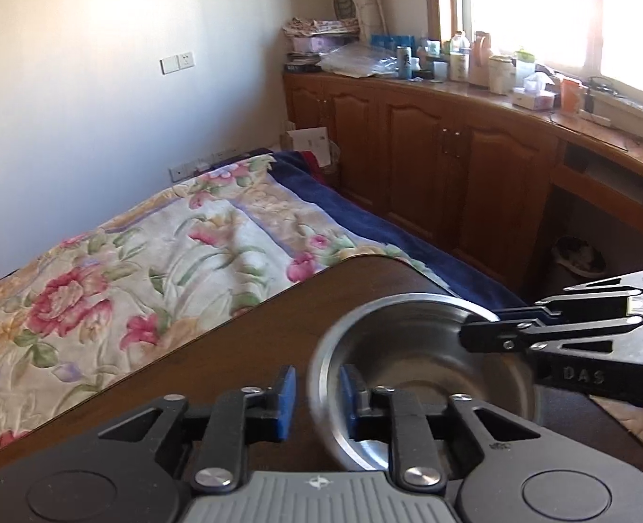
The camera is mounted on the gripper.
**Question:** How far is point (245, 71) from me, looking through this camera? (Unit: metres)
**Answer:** Roughly 1.658 m.

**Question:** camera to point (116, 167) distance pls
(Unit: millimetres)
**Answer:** About 1504 mm from the camera.

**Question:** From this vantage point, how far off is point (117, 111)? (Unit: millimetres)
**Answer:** The depth is 1380 mm.

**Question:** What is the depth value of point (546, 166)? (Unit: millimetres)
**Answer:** Maybe 852 mm.

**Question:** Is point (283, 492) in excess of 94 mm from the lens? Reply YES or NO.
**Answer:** NO

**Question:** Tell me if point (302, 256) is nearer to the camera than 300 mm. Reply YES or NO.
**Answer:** NO

